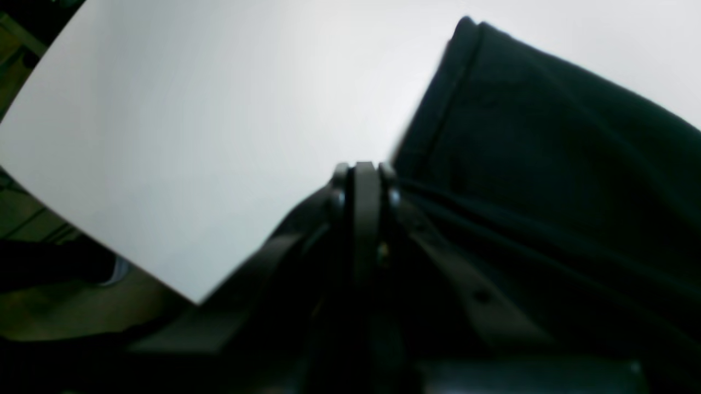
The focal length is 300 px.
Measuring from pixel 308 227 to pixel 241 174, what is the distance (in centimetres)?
8.7

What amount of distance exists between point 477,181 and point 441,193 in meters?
0.02

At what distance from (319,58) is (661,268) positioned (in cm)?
21.4

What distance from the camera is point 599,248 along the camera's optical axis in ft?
0.49

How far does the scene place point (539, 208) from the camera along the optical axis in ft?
0.52

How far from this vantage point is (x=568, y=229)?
0.510ft

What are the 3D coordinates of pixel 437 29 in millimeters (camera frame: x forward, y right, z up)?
(172, 47, 99)

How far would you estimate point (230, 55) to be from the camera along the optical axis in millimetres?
169

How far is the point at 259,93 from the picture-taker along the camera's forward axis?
0.543ft

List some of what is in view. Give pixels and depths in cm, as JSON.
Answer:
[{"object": "white table", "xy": [191, 136], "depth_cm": 16.2}, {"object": "T-shirt", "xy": [548, 163], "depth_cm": 16.2}]

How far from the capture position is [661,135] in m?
0.16

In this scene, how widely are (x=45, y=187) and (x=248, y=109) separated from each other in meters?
0.12

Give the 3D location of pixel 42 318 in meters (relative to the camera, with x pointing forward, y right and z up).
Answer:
(0.827, -0.893, -0.337)

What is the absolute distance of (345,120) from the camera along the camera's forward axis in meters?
0.16

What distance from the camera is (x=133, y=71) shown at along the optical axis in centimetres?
16.7
